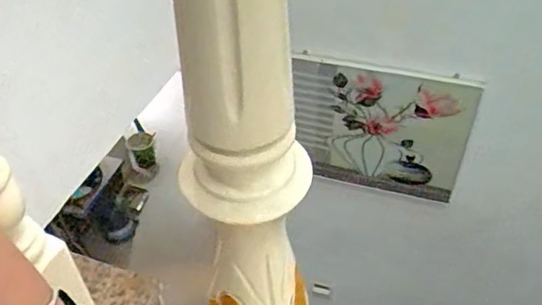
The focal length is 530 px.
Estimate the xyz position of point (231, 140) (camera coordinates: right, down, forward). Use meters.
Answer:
(-0.014, -0.004, 0.185)

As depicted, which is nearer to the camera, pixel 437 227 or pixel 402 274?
pixel 437 227

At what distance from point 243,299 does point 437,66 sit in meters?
1.283

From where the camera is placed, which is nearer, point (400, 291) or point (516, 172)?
point (516, 172)

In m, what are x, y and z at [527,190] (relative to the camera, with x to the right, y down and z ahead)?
(0.825, 0.123, 1.702)

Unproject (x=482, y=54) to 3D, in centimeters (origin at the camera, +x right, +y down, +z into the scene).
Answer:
(54.8, -25.4, 137.3)

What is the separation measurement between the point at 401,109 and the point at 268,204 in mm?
1397

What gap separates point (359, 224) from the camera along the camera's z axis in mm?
1968

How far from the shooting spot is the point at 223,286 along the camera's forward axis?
0.259m

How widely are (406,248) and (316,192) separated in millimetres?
422

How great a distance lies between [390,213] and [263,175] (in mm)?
1744

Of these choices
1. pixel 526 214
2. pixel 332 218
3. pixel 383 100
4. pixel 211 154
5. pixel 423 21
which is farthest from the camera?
pixel 332 218

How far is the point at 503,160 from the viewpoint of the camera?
1657 mm

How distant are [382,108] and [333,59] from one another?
211 mm

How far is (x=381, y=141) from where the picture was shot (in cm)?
166.9

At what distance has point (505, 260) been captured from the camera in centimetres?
189.9

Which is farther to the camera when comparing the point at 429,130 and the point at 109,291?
the point at 429,130

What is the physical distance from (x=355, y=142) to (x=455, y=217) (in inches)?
17.84

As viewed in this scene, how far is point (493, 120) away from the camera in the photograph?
1.562 m

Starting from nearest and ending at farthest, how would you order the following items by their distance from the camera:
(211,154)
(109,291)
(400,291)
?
1. (211,154)
2. (109,291)
3. (400,291)

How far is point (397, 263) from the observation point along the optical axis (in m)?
2.091

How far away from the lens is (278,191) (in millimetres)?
209

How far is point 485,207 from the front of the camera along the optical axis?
1.777 meters
